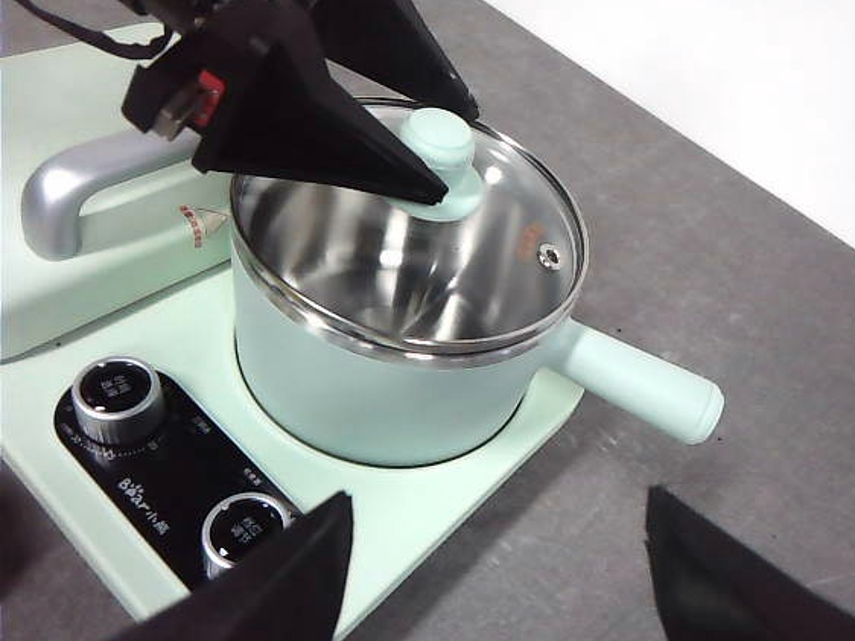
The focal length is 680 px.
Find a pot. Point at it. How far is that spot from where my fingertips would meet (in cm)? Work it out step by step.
Where the fingertips would meet: at (504, 512), depth ≈ 12.3 cm
Pot: at (370, 358), depth ≈ 25.7 cm
Forward = object depth - fingertip depth = 25.7 - 12.3 = 13.4 cm
Right of the fingertips ≈ -4.9 cm
Down from the fingertips ≈ -2.6 cm
Straight-line distance = √(forward² + right² + down²) = √(13.4² + (-4.9)² + (-2.6)²) = 14.5 cm
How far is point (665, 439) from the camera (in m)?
0.45
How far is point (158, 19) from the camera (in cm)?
23.6
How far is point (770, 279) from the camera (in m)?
0.60
